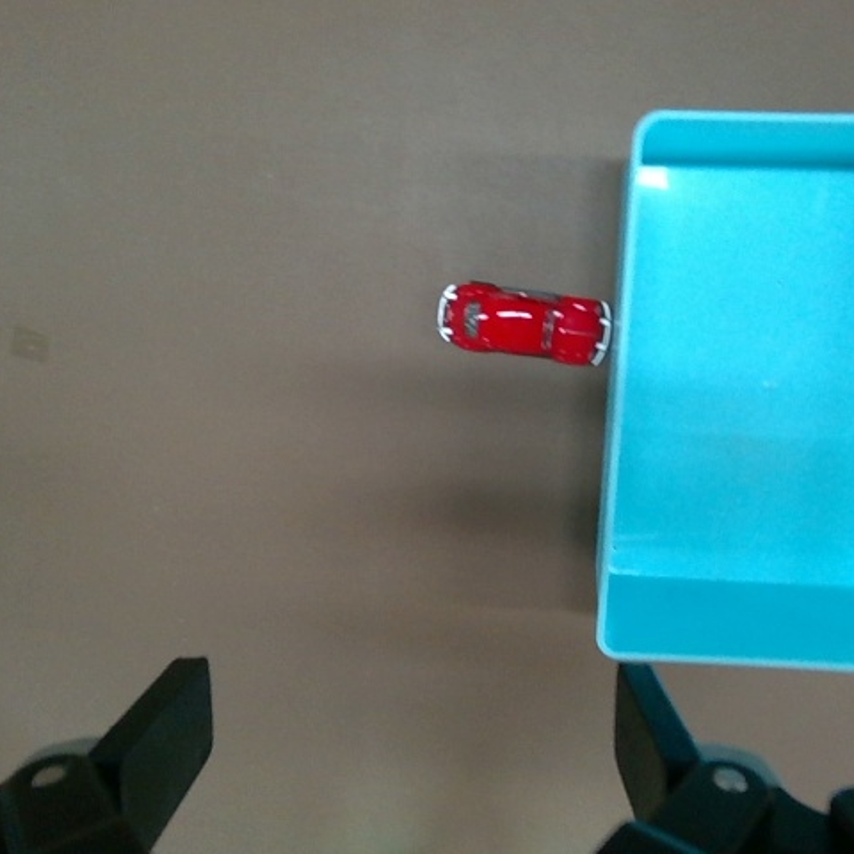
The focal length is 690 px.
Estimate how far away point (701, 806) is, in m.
0.099
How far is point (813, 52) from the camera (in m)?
0.431
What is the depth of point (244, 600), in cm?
55.5
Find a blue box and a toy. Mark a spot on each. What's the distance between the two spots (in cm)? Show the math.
Blue box: at (819, 463), depth ≈ 49.2 cm
Toy: at (483, 315), depth ≈ 45.4 cm
Difference across the image ≈ 26.2 cm
Depth difference = 49.2 - 45.4 = 3.8 cm
Straight-line distance = sqrt(difference across the image^2 + depth difference^2) = sqrt(26.2^2 + 3.8^2) = 26.5 cm
